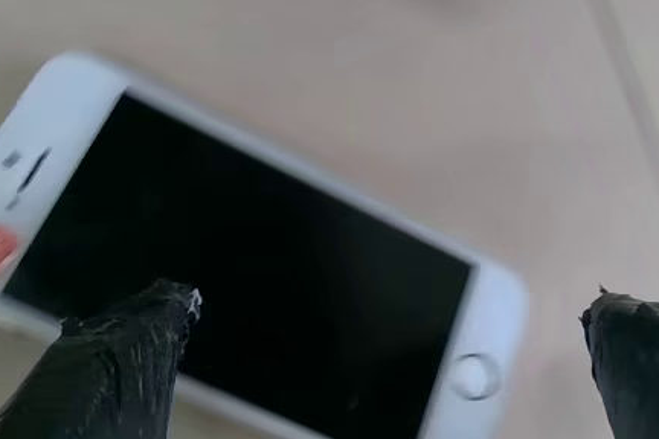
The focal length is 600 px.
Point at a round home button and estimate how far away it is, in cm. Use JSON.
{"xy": [475, 375], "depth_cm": 13.5}
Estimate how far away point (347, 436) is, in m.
0.123
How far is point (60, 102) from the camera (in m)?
0.125
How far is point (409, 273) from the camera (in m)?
0.139
